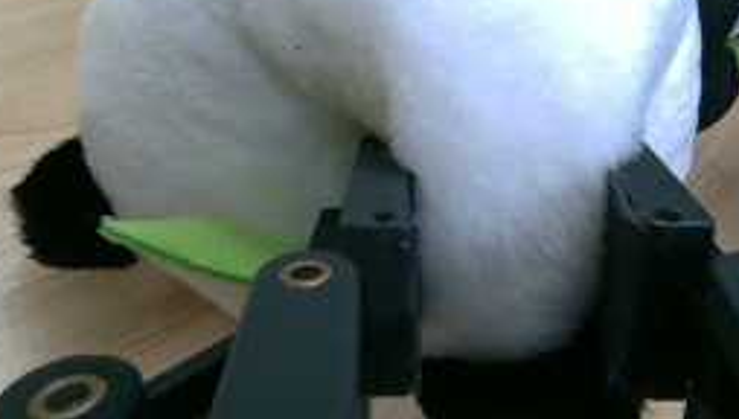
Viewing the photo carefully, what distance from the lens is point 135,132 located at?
0.369 feet

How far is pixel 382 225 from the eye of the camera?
0.076 meters

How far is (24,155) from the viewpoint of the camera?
17.6cm

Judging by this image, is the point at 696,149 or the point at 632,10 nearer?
the point at 632,10

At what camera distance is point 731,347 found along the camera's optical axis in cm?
6.4

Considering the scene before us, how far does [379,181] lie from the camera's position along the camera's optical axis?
0.284ft

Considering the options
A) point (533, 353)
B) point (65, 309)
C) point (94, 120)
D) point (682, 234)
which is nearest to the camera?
point (682, 234)

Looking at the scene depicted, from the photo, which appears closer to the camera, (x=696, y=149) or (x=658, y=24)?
(x=658, y=24)

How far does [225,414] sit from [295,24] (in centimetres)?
5.8

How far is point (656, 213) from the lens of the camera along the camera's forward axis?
75mm

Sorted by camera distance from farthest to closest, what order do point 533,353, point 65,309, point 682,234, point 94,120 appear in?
point 65,309 > point 94,120 > point 533,353 > point 682,234

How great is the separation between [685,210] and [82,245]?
0.136 m

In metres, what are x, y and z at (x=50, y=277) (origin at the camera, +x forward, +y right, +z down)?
(0.165, -0.078, 0.016)

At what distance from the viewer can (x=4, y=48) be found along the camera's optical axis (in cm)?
18.7

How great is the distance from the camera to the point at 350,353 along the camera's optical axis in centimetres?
6.1

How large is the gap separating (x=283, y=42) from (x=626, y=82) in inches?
1.98

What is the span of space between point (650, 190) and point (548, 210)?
0.014 meters

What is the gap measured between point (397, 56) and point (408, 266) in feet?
0.095

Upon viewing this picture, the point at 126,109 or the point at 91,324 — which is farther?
the point at 91,324

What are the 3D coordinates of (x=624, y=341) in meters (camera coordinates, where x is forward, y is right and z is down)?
(0.079, 0.033, 0.017)

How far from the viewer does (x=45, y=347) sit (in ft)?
0.518

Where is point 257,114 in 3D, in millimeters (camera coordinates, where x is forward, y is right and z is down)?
(103, -18, -15)

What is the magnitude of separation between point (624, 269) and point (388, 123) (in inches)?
1.50
